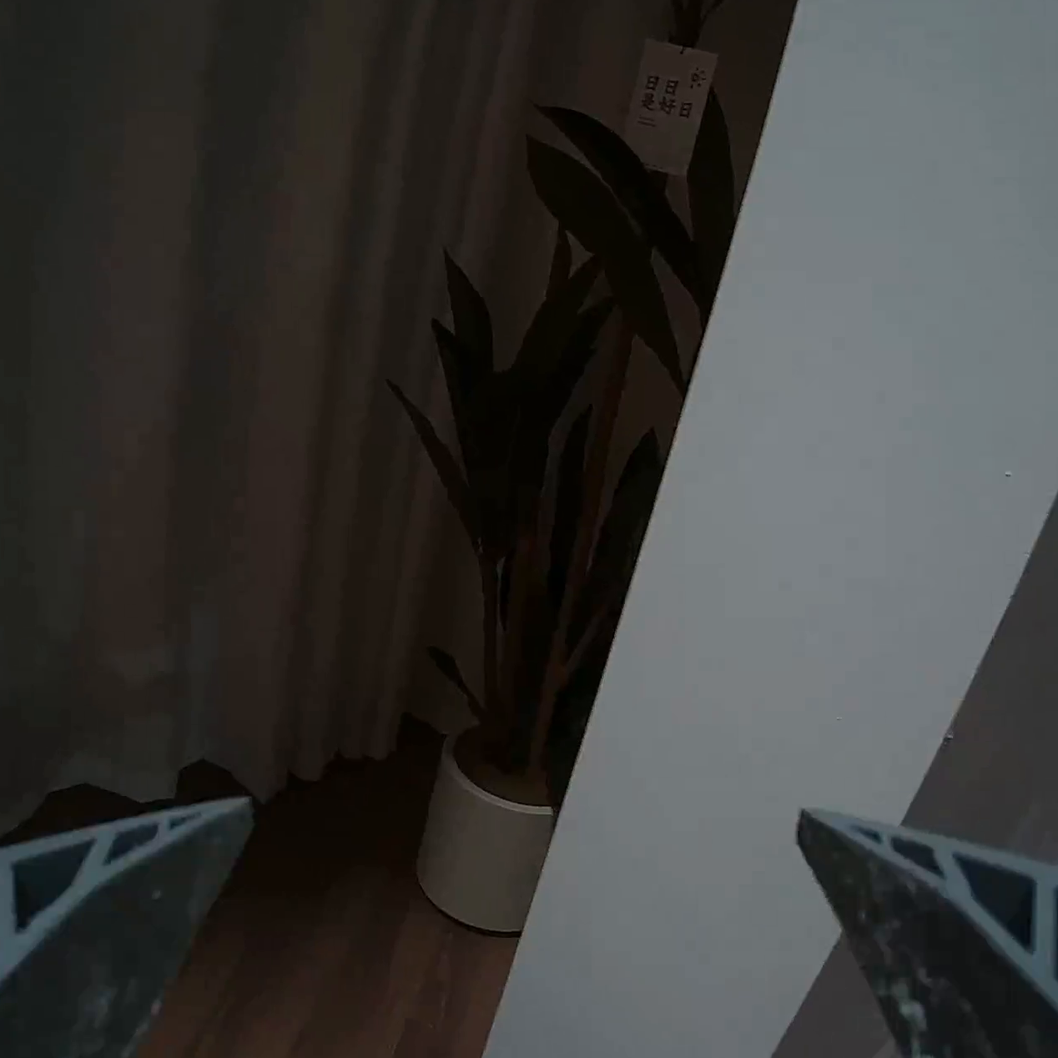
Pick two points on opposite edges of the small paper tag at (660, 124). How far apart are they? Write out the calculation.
Physical span ≈ 12.3 cm
Edges: (648, 165), (683, 48)
Apparent span = sqrt((683 - 648)^2 + (165 - 48)^2) = 122 px
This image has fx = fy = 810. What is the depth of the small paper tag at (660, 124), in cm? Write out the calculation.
Distance = focal length * physical span / apparent span = 810 * 12.3 / 122 = 81.7 cm
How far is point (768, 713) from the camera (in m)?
0.43
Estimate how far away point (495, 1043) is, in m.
0.64
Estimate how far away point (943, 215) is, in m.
0.34
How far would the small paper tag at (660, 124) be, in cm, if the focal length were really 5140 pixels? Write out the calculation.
Distance = focal length * physical span / apparent span = 5140 * 12.3 / 122 = 518.2 cm
